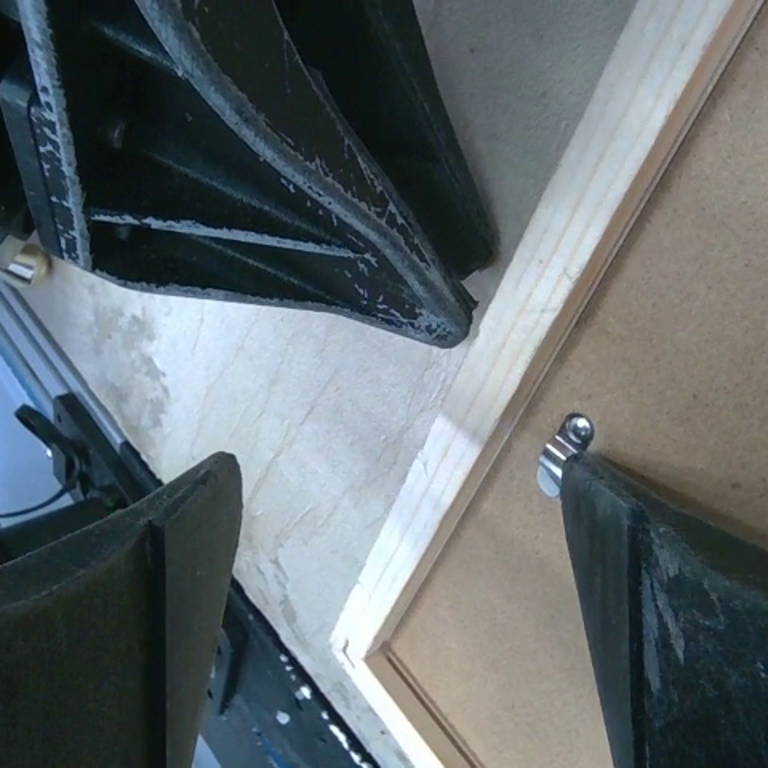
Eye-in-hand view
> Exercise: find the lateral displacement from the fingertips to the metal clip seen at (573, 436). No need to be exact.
37 millimetres right
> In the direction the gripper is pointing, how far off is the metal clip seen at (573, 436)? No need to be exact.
~6 millimetres
